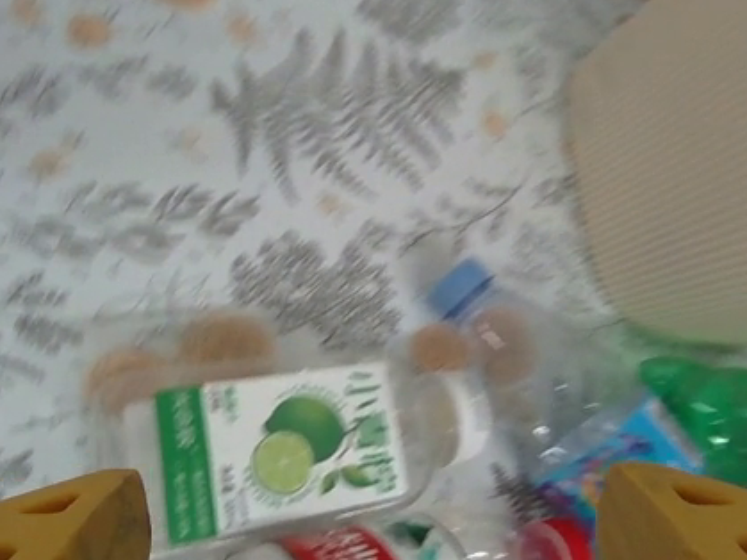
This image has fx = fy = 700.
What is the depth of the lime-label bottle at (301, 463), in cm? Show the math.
True size ≈ 5.5 cm
Opposite edges: (284, 372), (312, 521)
Size in pixels = √((312 - 284)² + (521 - 372)²) = 152 px
Depth = focal length × true size / size in pixels = 700 × 5.5 / 152 = 25.3 cm
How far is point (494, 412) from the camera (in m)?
0.352
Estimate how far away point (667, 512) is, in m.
0.074
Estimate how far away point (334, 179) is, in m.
0.354
